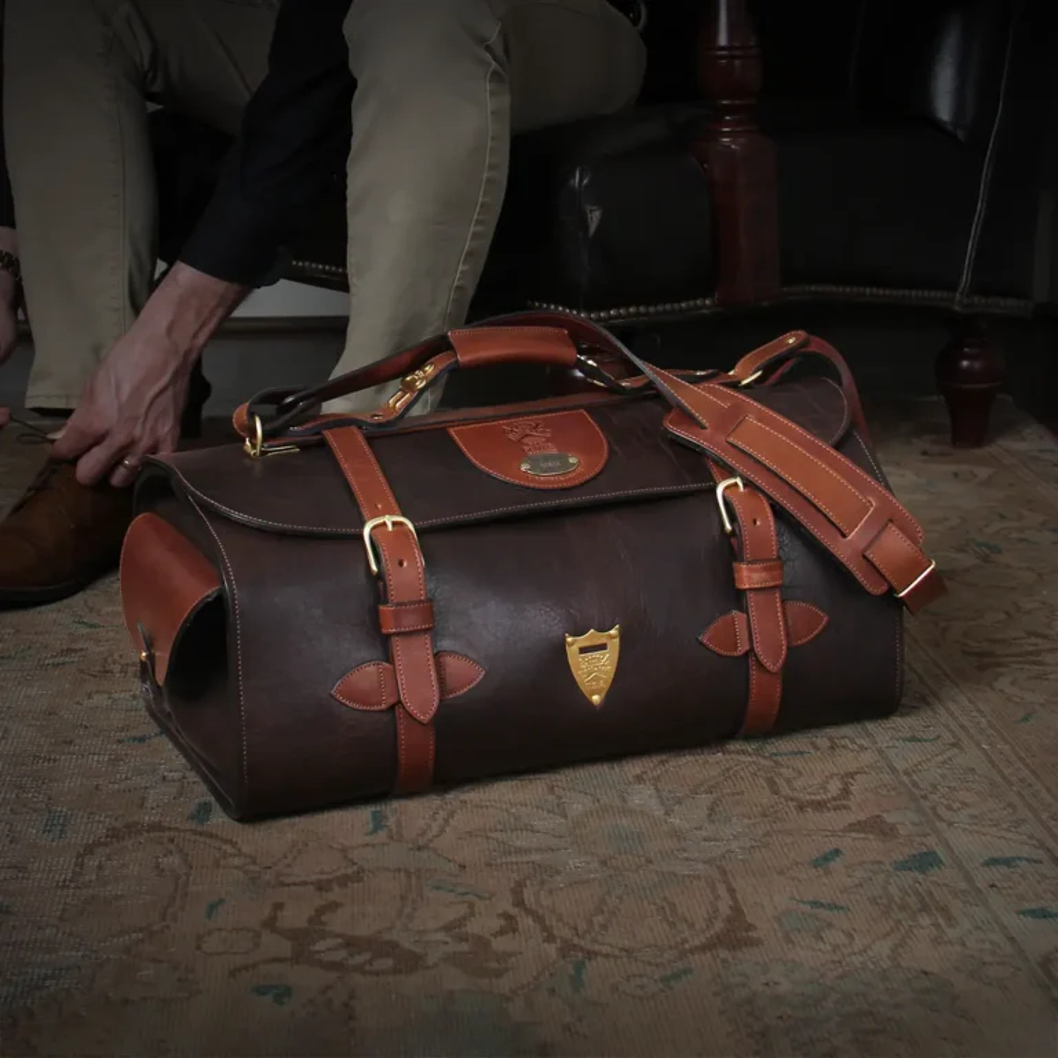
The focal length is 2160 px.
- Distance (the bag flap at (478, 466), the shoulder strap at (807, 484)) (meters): 0.2
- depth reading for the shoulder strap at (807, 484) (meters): 1.5
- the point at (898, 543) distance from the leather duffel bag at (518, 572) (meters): 0.3
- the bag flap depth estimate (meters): 1.4
